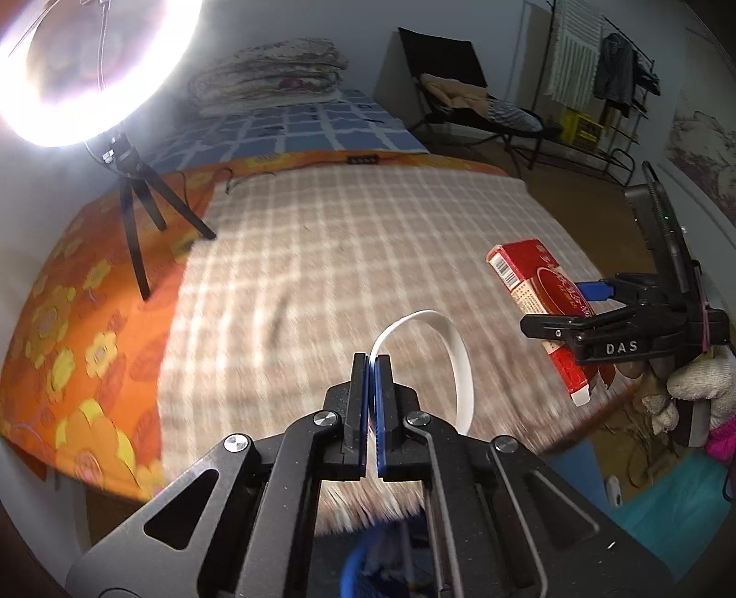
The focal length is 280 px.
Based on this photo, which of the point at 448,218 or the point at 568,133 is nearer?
the point at 448,218

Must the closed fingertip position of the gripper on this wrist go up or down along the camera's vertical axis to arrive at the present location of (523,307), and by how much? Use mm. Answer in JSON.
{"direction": "up", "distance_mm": 22}

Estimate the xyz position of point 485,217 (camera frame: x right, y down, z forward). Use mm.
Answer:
(201, -128, 449)

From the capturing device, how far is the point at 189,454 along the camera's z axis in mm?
179

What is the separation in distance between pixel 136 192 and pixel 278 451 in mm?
395

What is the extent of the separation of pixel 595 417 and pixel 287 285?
1.297 ft

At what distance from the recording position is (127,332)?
25.1cm

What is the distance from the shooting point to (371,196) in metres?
0.447

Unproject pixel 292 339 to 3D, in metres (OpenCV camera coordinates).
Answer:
(-0.074, 0.046, 0.265)

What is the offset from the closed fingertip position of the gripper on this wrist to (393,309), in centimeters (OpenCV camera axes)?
(2.6, -1.6, 16.9)

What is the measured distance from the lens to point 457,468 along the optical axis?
57mm

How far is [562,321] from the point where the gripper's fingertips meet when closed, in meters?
0.142

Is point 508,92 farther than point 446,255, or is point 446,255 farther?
point 508,92

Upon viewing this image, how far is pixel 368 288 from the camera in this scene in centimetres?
31.5

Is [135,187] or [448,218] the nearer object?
[135,187]

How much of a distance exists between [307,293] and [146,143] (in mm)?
1086

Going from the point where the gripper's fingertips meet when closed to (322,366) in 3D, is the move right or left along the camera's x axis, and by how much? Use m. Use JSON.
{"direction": "left", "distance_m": 0.042}

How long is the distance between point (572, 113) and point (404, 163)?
1929 mm

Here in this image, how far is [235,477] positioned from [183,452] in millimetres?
208

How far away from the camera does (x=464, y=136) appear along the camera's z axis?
5.888 ft

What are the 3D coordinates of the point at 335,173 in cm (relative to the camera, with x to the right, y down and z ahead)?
(-6.1, -21.4, 48.1)

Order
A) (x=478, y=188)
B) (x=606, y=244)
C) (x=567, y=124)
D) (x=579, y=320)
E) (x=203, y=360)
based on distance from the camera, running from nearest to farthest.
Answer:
(x=579, y=320), (x=203, y=360), (x=478, y=188), (x=606, y=244), (x=567, y=124)

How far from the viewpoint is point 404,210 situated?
0.430 meters

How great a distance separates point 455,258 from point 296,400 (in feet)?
0.866

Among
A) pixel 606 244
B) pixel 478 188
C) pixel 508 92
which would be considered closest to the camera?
pixel 478 188

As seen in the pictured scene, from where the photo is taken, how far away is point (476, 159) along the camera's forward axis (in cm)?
151.0

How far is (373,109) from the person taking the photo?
40.64 inches
